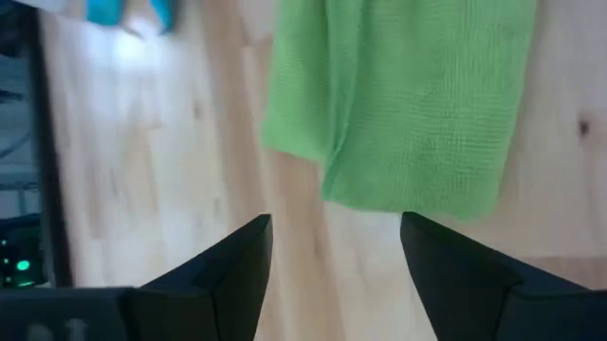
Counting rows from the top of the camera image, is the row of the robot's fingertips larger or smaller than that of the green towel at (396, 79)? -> larger
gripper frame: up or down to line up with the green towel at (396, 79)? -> up
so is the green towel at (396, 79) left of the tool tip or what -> nope
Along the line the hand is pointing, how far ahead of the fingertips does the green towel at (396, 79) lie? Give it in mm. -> 56 mm
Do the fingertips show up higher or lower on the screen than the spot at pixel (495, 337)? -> higher
